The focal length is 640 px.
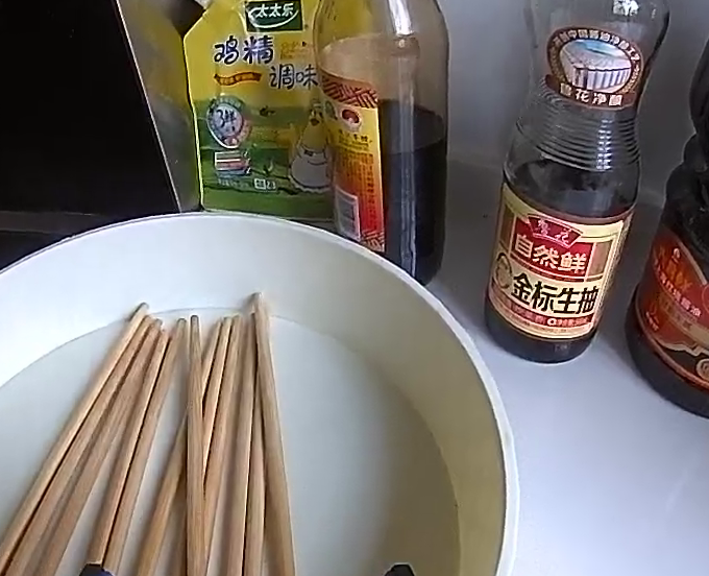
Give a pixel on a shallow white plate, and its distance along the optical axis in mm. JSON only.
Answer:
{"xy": [483, 455], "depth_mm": 229}

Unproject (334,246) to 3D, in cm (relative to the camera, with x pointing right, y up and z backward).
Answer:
(-0.9, 1.9, -29.2)

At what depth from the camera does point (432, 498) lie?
0.841ft

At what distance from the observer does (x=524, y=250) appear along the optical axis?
29.9cm

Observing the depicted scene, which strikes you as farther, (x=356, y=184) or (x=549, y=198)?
(x=356, y=184)

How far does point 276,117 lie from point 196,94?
0.06 m

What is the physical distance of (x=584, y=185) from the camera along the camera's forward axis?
10.47 inches

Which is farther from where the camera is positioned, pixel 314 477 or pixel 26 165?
pixel 26 165

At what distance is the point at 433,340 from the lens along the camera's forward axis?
0.26 metres

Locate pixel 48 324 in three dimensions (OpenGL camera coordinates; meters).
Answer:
(-0.163, -0.015, -0.318)

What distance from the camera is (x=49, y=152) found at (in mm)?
413

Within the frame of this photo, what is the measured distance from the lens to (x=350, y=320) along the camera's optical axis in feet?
1.01

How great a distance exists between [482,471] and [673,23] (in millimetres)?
285

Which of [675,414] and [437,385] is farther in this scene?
[675,414]

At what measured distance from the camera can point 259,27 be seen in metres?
0.39

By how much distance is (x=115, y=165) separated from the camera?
1.339 ft

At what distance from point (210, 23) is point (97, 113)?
0.306ft

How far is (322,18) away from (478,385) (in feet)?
0.60
